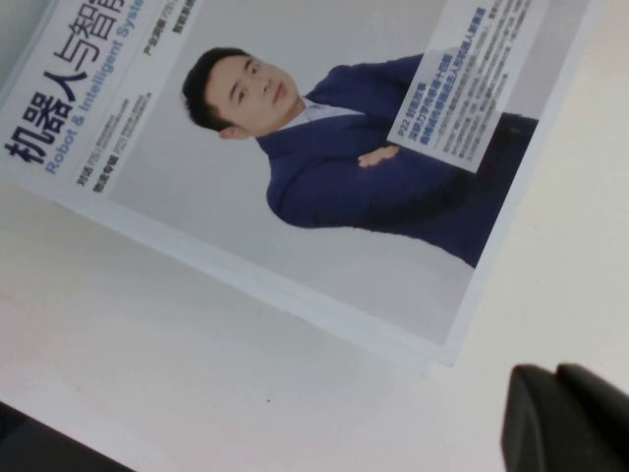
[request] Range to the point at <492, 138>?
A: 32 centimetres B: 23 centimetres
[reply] A
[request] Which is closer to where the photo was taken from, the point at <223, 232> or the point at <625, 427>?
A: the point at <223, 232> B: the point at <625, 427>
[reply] B
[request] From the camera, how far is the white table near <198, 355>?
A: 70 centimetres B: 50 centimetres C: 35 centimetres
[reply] C
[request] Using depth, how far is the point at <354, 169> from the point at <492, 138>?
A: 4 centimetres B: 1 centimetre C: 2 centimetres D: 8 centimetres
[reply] D
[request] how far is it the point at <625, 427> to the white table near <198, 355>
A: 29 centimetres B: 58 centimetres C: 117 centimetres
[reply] A
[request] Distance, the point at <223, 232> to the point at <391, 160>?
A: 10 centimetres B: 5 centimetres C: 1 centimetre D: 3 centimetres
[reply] A
